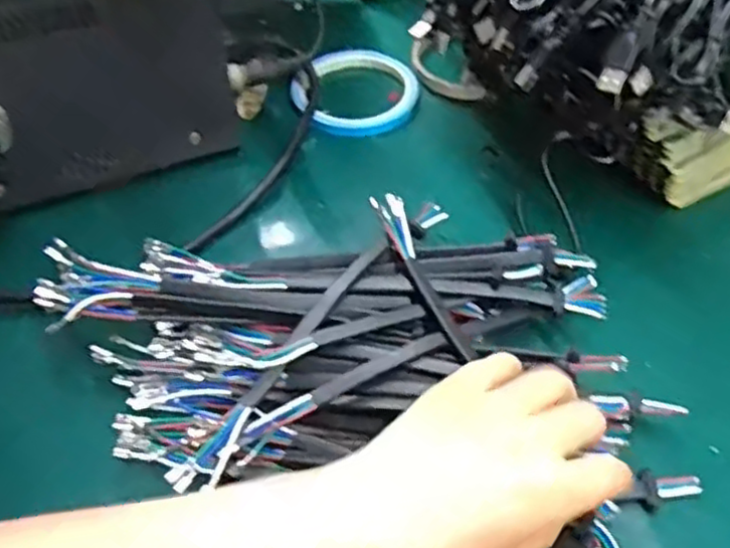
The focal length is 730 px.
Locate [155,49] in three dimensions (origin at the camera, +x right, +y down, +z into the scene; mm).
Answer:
(-120, -129, 439)

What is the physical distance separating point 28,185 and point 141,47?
0.12m

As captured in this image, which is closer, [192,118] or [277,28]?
[192,118]

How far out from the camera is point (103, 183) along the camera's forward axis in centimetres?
48.7

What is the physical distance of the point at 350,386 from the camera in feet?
1.20

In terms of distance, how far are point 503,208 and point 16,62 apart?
0.962 ft

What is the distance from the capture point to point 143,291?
398 millimetres

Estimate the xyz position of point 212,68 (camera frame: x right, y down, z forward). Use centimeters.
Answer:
(-9.4, -12.7, 46.9)

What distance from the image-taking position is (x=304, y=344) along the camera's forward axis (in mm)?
375

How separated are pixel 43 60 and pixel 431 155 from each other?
0.24m

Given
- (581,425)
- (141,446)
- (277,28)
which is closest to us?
(581,425)

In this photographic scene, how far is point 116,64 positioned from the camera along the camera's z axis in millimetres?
440

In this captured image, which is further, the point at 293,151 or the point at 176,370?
the point at 293,151

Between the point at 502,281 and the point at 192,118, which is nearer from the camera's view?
the point at 502,281

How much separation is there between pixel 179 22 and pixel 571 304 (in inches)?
10.80

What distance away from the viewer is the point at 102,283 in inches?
15.68

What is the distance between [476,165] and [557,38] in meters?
0.12

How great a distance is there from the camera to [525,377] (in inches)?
11.89

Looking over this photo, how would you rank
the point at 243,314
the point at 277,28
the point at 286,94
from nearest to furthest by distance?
the point at 243,314, the point at 286,94, the point at 277,28

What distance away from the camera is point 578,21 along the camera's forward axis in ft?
1.30

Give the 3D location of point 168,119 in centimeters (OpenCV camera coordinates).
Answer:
(-12.2, -9.6, 47.2)

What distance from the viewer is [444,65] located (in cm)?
58.2

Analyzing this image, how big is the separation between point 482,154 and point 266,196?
0.500 feet
